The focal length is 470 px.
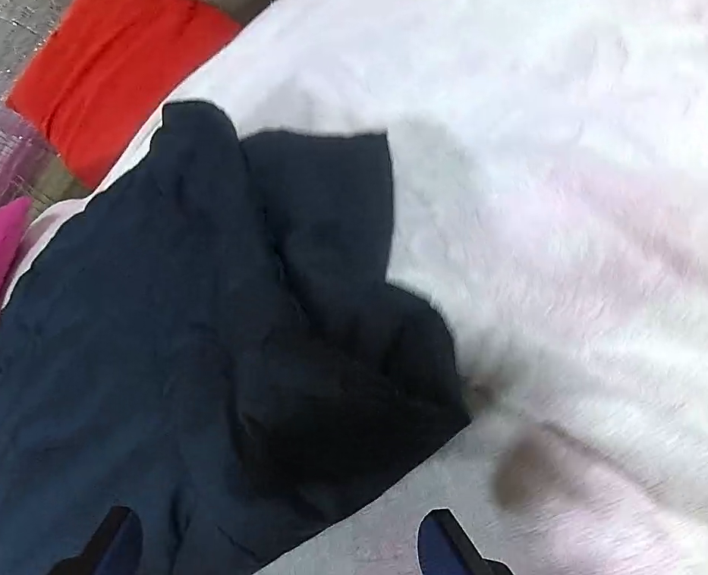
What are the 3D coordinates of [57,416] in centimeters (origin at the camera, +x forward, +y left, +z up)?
(20.3, 15.5, -6.3)

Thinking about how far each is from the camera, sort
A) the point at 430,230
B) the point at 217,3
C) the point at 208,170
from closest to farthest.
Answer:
the point at 430,230 → the point at 208,170 → the point at 217,3

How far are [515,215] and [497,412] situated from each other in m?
0.082

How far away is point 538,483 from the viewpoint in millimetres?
129

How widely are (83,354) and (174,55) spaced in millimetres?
635

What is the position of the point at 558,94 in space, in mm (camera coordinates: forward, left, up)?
(203, -103, 99)

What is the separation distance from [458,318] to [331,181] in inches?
3.26

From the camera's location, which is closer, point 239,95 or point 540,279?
point 540,279

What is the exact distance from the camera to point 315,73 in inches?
13.67

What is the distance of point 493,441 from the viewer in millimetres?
143

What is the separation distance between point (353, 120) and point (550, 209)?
0.494 ft

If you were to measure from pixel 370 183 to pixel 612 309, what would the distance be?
4.44 inches

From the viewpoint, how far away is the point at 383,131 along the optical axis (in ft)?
0.855

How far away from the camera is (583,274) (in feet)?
0.510

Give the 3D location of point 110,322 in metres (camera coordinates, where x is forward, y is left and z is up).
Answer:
(0.224, 0.128, -0.015)

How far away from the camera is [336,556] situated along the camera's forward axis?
0.500ft

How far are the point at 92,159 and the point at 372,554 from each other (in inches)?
31.05

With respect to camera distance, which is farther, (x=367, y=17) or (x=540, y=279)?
(x=367, y=17)

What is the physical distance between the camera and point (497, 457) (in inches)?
5.50

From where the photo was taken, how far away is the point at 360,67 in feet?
1.030

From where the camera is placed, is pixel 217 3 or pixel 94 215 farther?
pixel 217 3

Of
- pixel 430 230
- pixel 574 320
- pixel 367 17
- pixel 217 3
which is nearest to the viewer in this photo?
pixel 574 320

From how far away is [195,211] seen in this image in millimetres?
232
